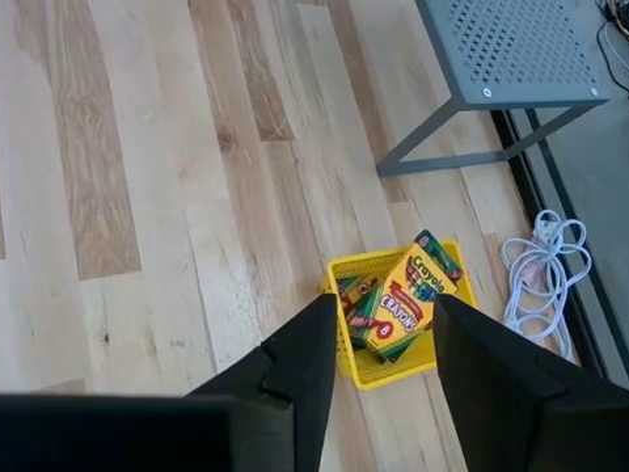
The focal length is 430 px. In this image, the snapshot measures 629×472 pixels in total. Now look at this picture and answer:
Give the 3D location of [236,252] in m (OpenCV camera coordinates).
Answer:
(-0.072, 0.015, 0.404)

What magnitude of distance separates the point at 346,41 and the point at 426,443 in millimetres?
477

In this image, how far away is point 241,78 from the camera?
463 millimetres

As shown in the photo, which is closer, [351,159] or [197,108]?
[197,108]

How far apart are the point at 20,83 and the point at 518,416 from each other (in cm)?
45.0

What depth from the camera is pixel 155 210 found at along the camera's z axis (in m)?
0.388

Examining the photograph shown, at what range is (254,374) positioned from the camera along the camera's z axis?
64 mm

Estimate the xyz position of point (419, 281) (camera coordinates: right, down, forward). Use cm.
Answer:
(9.9, 4.2, 39.1)

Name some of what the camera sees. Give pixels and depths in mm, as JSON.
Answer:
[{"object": "yellow bin", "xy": [347, 283], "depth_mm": 418}]

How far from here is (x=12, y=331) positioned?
0.324m

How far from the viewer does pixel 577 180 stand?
206.2cm

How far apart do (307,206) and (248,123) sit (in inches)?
4.15

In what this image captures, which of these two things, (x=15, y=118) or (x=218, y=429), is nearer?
(x=218, y=429)

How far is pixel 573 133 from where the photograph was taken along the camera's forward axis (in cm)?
217.0

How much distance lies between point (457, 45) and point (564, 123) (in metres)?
0.224

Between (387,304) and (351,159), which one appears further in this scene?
(351,159)

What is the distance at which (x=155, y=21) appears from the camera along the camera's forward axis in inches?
17.46

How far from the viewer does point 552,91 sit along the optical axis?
411mm
